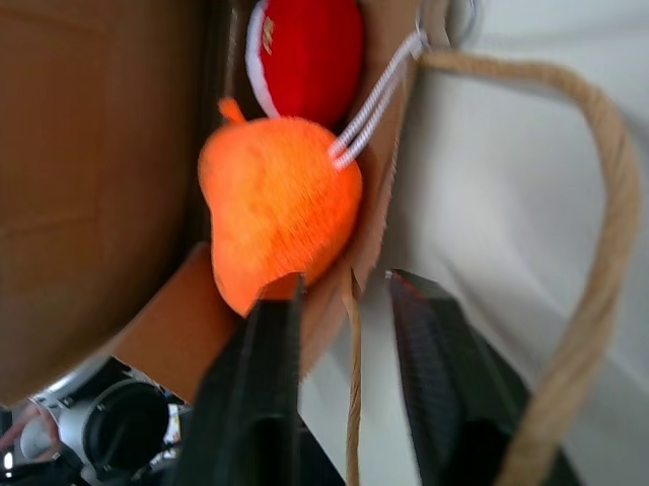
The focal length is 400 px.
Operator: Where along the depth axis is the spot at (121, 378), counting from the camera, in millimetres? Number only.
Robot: 275
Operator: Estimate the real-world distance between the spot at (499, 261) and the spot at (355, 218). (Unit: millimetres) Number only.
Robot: 47
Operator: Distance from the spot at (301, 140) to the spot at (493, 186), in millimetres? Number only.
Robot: 59
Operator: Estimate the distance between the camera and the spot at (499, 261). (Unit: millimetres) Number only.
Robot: 110
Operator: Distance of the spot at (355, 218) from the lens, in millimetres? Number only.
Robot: 136
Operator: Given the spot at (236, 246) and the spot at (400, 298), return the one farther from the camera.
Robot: spot at (236, 246)
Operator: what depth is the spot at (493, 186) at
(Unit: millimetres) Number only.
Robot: 110
